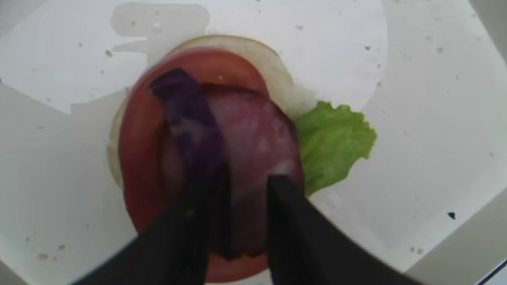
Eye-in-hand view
the tomato slice near (212, 65) camera depth: 0.153 meters
lateral correction for the tomato slice near (212, 65): 0.010 meters left
